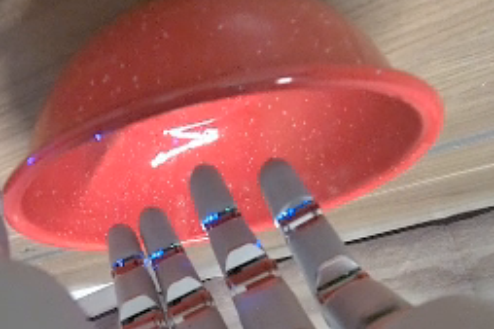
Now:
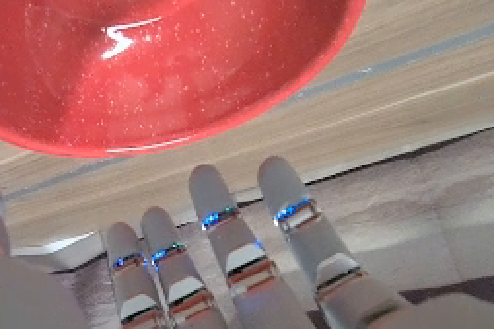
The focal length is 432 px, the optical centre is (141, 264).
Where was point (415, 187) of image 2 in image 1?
[448, 256]
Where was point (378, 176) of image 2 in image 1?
[409, 242]
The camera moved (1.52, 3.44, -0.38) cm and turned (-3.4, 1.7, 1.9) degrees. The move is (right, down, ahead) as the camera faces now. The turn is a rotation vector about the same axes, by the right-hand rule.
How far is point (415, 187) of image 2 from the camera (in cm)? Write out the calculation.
In image 1: (448, 256)
Lens distortion: small, but non-square pixels can throw off triangulation
Depth ≈ 54.1 cm
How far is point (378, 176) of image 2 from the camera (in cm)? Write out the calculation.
In image 1: (409, 242)
Lens distortion: small, but non-square pixels can throw off triangulation
Depth ≈ 56.1 cm
